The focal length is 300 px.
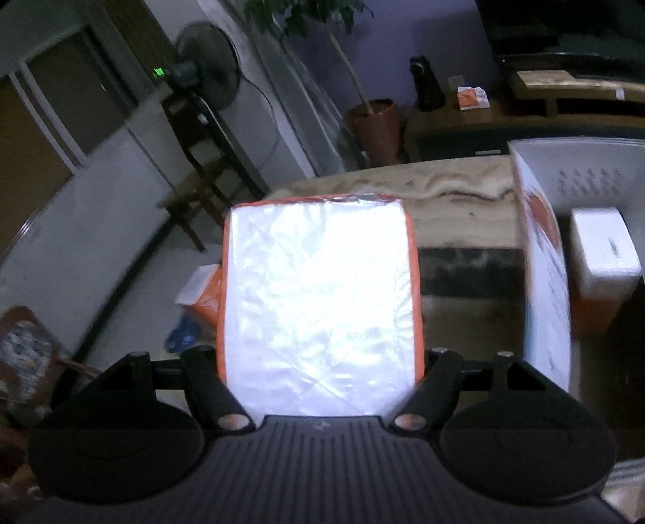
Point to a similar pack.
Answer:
[605,258]

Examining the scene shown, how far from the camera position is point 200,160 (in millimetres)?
1823

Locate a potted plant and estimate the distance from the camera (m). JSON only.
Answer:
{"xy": [377, 129], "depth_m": 1.238}

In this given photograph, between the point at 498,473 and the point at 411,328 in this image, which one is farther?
the point at 411,328

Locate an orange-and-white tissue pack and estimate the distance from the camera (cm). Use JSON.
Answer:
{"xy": [319, 306], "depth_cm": 9.1}

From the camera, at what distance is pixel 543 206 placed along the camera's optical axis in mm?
261

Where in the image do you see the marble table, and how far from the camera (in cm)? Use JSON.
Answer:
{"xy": [464, 226], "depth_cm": 52.4}

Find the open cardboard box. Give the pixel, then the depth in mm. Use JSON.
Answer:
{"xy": [544, 290], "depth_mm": 186}

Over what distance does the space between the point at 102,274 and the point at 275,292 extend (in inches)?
102.47

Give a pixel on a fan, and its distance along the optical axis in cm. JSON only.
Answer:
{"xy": [206, 77], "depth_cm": 110.0}

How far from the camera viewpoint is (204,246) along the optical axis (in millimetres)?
1908

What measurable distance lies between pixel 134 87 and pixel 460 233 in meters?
3.07

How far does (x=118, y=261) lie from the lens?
207.9 centimetres

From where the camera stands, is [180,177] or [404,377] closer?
[404,377]

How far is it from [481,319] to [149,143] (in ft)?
8.69

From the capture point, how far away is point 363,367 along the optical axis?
0.09 meters

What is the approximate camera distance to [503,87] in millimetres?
1109

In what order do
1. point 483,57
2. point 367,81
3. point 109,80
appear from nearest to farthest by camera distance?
point 483,57 → point 367,81 → point 109,80

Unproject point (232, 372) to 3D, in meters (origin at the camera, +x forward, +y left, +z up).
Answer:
(0.086, 0.028, -0.034)

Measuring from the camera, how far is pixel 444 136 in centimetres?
111.4

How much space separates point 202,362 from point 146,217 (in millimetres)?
2689

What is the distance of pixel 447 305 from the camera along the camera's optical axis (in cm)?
43.5

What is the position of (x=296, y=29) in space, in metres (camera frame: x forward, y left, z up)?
(1.036, 0.126, 1.044)
